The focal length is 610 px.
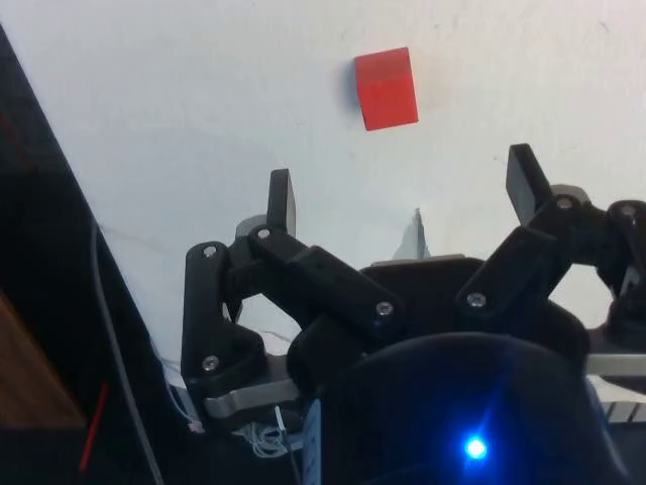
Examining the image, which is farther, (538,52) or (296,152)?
(296,152)

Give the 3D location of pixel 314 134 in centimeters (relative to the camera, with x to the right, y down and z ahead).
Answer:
(-1.1, -12.1, 62.8)

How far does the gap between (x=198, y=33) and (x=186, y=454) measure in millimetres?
782

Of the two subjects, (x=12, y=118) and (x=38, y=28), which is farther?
(x=12, y=118)

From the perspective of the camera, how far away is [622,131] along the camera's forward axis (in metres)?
0.621

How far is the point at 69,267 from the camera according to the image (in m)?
1.364

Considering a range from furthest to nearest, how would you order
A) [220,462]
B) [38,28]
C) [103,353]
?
1. [103,353]
2. [220,462]
3. [38,28]

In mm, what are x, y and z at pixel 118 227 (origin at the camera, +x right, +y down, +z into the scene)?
(-244, -30, 729)

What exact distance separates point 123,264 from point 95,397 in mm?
519

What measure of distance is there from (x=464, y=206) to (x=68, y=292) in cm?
95.6

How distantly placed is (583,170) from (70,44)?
52.4cm

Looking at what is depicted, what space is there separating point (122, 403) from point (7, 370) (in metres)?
0.232

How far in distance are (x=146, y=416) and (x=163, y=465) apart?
0.097 m

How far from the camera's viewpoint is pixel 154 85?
23.33 inches

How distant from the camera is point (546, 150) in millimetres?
637

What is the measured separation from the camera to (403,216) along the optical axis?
0.706 m

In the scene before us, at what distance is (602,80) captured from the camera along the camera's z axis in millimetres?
581

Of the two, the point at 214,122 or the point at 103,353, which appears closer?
the point at 214,122

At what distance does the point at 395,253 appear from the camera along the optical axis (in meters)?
0.746

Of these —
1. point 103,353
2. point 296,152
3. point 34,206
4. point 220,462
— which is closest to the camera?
point 296,152

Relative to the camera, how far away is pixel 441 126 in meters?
0.619

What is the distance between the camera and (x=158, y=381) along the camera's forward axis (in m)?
1.168

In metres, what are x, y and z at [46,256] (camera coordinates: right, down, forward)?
(-0.622, 0.006, 1.385)
